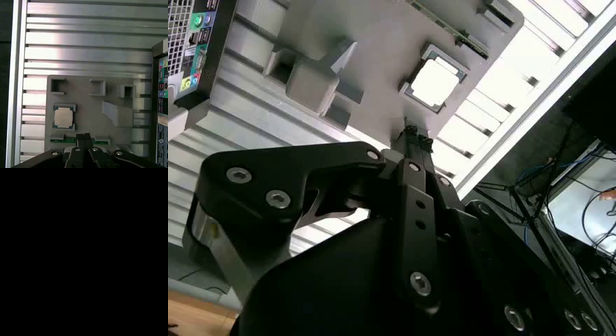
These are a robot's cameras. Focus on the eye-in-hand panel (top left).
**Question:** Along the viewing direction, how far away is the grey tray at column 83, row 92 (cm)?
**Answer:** 35.1 cm

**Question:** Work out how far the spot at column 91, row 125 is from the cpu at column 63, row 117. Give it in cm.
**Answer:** 7.4 cm

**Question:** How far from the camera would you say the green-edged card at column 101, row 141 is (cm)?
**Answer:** 32.8 cm

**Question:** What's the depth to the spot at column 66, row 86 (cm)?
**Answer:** 34.9 cm

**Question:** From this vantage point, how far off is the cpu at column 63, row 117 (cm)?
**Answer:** 33.0 cm

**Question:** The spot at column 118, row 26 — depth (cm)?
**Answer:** 37.0 cm

